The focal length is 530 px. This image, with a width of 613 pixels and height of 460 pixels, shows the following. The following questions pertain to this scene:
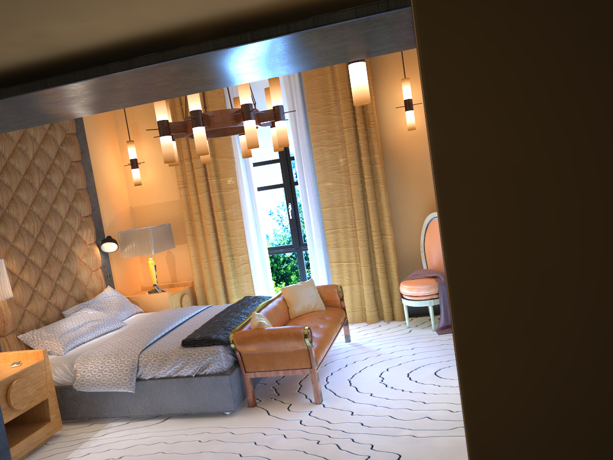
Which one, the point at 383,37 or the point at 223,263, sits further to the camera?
the point at 223,263

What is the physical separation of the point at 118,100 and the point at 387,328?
402 centimetres

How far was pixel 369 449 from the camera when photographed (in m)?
3.18

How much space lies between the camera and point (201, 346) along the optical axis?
406 centimetres

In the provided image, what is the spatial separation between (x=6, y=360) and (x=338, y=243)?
339 centimetres

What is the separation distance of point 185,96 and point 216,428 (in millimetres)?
2581

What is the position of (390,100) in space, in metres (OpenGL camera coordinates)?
(0.91, 1.41, -5.83)

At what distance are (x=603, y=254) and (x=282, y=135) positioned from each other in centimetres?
326

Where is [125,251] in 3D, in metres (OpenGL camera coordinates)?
(-2.03, -0.24, -5.99)

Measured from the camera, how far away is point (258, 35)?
1773 millimetres

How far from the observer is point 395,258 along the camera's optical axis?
5.81 m

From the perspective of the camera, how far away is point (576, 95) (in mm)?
1082

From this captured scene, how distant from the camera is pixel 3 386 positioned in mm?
3622

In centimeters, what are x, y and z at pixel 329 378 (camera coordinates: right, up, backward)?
(19, -124, -443)

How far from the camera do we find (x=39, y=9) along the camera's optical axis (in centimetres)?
147

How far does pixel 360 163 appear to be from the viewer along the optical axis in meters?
5.83

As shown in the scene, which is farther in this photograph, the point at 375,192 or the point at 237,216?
the point at 237,216

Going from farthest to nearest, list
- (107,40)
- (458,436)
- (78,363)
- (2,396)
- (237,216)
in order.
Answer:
1. (237,216)
2. (78,363)
3. (2,396)
4. (458,436)
5. (107,40)

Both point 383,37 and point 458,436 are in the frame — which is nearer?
point 383,37

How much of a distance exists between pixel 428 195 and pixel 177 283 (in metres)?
3.18

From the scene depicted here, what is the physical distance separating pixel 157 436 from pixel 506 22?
3.63 meters

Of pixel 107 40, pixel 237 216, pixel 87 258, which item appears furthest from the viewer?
pixel 237 216

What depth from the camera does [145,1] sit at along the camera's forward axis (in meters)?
1.53
